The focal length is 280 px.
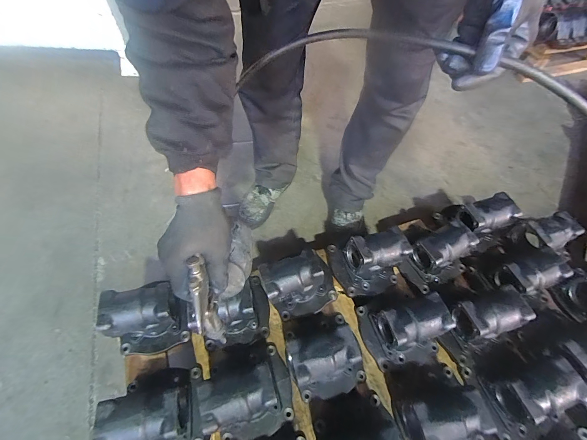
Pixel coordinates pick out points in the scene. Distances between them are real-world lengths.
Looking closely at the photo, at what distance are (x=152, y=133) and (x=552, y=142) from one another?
4.917 ft

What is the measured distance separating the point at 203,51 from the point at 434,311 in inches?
22.63

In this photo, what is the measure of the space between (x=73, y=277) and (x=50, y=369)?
0.761 feet

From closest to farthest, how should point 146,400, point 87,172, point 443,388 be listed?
point 146,400 → point 443,388 → point 87,172

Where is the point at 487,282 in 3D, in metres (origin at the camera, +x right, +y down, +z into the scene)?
(0.460, 0.148, 0.669)

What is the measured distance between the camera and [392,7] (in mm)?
428

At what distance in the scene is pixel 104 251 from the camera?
0.823 metres

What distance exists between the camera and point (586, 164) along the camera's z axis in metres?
1.039

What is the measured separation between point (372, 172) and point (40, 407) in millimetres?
956

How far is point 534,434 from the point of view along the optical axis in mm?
527

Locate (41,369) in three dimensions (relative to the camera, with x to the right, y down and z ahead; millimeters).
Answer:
(-587, 349, 658)

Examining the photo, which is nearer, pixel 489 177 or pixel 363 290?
pixel 363 290

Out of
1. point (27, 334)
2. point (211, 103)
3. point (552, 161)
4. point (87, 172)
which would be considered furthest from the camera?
point (552, 161)

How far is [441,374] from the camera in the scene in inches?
22.46

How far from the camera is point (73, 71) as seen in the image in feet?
4.067

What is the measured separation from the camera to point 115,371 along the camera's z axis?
0.660m

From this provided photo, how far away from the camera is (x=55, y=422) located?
24.04 inches

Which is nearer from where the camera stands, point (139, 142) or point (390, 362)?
point (390, 362)

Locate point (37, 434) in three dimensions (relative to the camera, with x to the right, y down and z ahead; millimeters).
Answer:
(-540, 453, 597)

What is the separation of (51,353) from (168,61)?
76.1 cm

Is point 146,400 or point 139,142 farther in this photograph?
point 139,142

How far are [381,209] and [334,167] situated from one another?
0.221 metres

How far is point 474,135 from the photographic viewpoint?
115.7cm
